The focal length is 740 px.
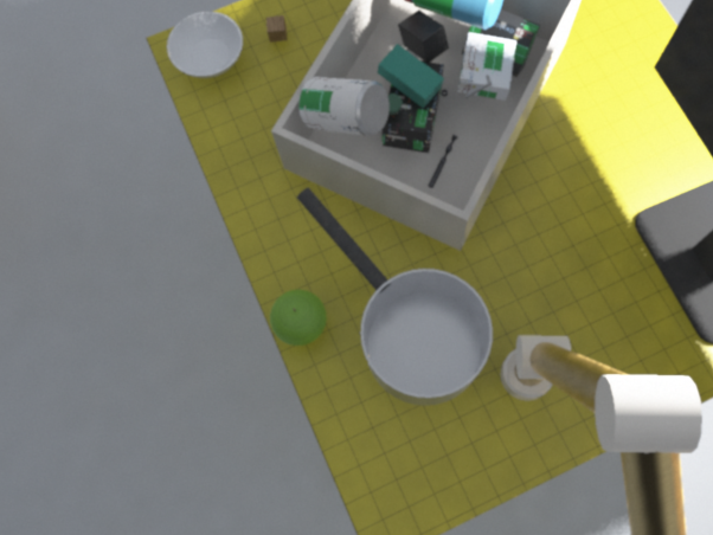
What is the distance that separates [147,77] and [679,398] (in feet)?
6.347

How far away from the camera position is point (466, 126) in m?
1.147

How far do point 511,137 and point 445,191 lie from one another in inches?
5.34

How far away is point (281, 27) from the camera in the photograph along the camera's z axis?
119.0 centimetres

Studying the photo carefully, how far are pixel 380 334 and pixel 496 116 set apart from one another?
0.392 meters

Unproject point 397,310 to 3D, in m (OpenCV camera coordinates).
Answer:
(0.059, 0.062, 1.060)

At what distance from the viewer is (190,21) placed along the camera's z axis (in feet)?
3.941

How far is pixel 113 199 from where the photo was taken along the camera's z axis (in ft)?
6.618

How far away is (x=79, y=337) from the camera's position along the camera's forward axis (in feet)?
6.240

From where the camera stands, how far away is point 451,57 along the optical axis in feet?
3.891

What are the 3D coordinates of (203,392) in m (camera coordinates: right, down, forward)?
(-0.378, 0.308, 1.841)

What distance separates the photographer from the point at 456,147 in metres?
1.136

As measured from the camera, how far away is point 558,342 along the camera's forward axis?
2.894 ft

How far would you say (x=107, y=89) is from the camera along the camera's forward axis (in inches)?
83.68

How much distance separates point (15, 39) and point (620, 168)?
184.5 centimetres

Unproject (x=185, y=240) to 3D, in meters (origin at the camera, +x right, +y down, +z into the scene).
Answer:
(-0.452, -0.071, 1.968)
